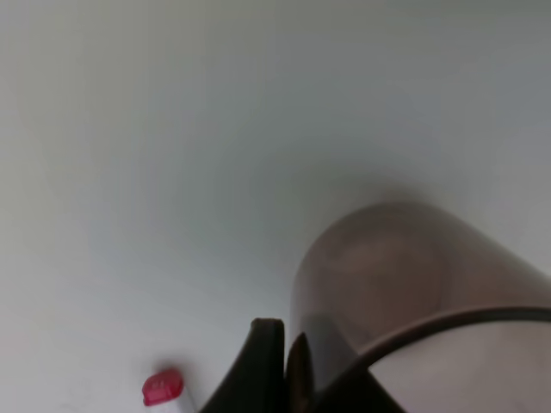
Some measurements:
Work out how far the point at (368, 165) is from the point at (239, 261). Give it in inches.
2.0

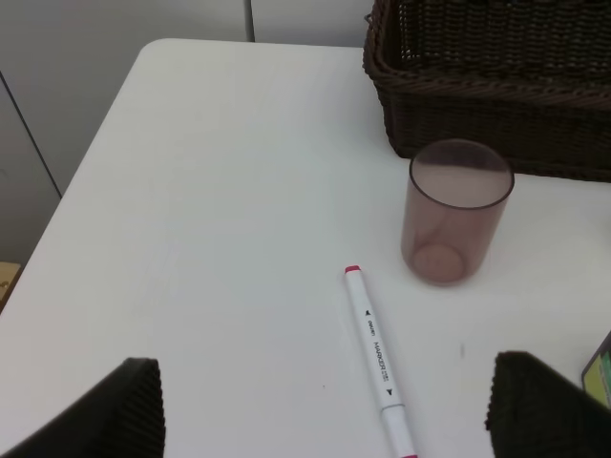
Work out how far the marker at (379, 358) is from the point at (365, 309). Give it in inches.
1.4

